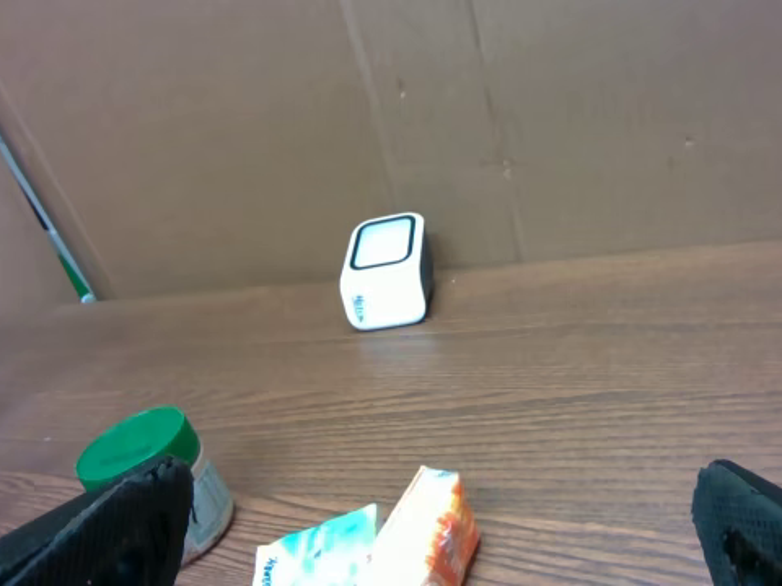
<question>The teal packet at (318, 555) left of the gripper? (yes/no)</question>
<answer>Yes</answer>
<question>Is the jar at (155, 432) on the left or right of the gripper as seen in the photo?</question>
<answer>left</answer>
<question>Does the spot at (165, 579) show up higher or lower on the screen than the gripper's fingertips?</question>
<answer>Lower</answer>
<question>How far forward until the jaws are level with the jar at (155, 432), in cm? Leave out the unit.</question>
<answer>19.2</answer>
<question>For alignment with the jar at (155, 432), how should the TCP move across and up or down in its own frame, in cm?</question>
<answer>left by 18.5; down by 14.8</answer>
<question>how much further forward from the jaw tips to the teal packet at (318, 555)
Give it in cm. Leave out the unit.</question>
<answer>12.4</answer>
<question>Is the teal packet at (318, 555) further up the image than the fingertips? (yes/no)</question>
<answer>No</answer>
